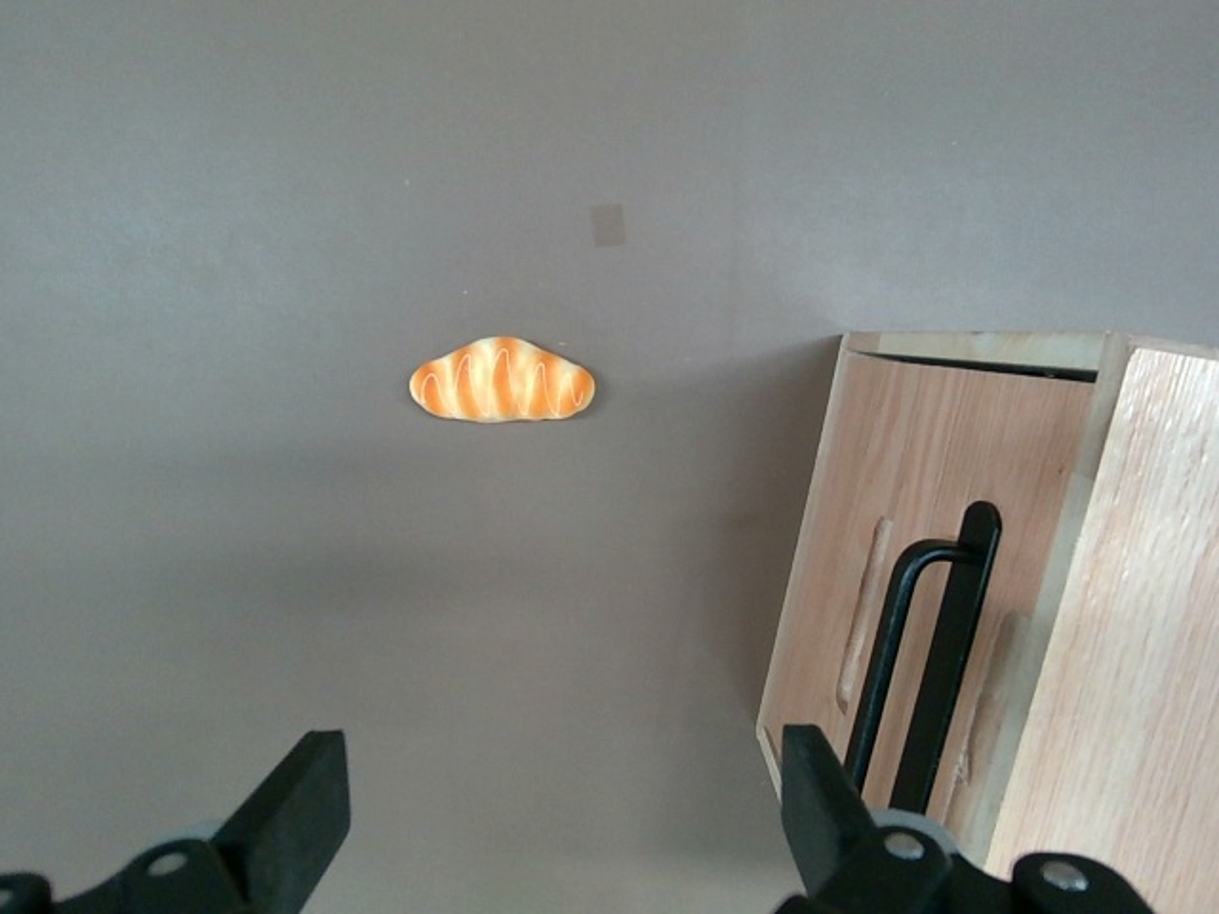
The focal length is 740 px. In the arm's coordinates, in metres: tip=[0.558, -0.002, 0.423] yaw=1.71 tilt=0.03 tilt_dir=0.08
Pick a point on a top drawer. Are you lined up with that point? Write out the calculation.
Top drawer: at (915, 572)
Going straight down, the gripper lands at: (597, 430)
Error right in the picture ≈ 0.147 m
Error up in the picture ≈ -0.028 m
Picture right, in the arm's axes = (cos(yaw), sin(yaw)) = (cos(1.71), sin(1.71)) = (-0.139, 0.990)
Picture up, in the arm's axes = (-sin(yaw), cos(yaw)) = (-0.990, -0.139)
Move = error right × picture right + error up × picture up = 0.147 × (-0.139, 0.990) + (-0.028) × (-0.990, -0.139) = (0.007, 0.149) m
Goal = tip + move = (0.558, -0.002) + (0.007, 0.149) = (0.565, 0.147) m
Length of the move = √(0.007² + 0.149²) = 0.149 m
Lined up (within 0.02 m)? 0.149 ≥ 0.02, so no
